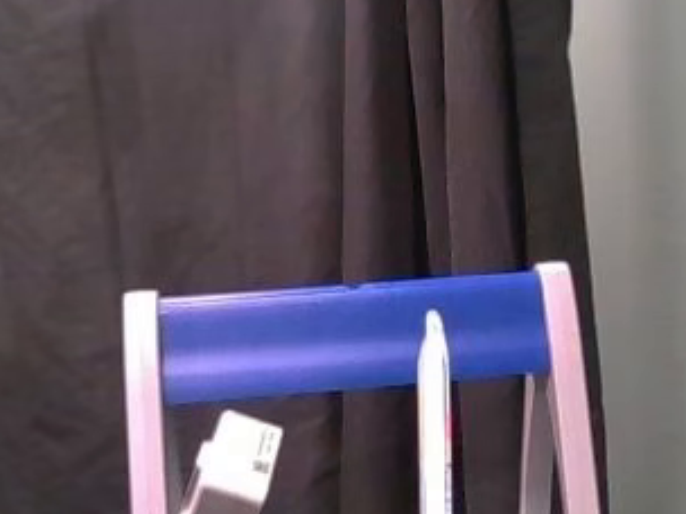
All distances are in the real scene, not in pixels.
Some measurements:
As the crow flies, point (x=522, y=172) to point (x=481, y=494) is 36.5 centimeters.
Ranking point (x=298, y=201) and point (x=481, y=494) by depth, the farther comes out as point (x=298, y=201).
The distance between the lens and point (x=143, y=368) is 56.4 centimeters.
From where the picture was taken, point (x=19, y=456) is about 131.2 centimeters away.
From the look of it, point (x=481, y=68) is 92.6 centimeters from the camera.
